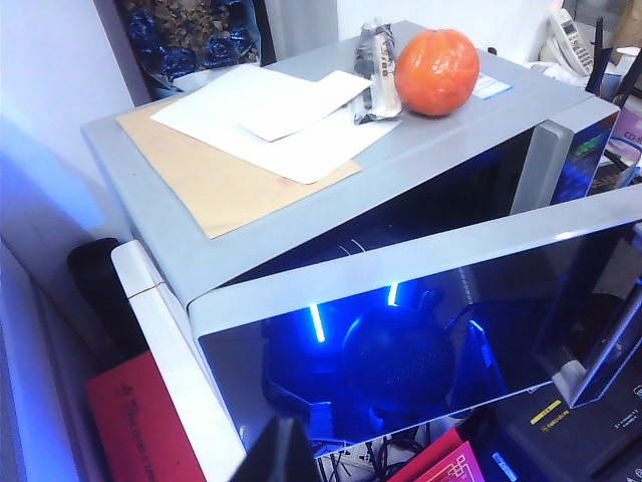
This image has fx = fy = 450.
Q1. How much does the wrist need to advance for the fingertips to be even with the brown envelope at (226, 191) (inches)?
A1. 11.2 in.

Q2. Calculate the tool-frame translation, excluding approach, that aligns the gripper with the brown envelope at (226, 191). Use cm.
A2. 7.9 cm to the left / 6.6 cm down.

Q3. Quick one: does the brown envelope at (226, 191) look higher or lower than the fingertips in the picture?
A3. Higher.

